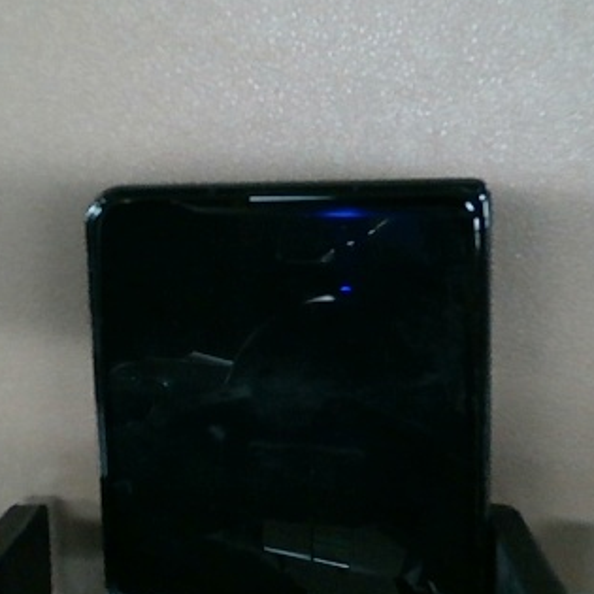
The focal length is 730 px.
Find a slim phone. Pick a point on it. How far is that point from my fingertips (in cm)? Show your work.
Where the fingertips would meet: pixel (265, 525), depth ≈ 16.4 cm
Slim phone: pixel (291, 334), depth ≈ 12.4 cm
Forward = object depth − fingertip depth = 12.4 − 16.4 = -4.0 cm
Right of the fingertips ≈ 0.7 cm
Down from the fingertips ≈ -4.8 cm
Straight-line distance = √(forward² + right² + down²) = √((-4.0)² + 0.7² + (-4.8)²) = 6.3 cm
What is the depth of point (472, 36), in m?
0.127
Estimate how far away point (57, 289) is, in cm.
13.7
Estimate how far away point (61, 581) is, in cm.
14.7
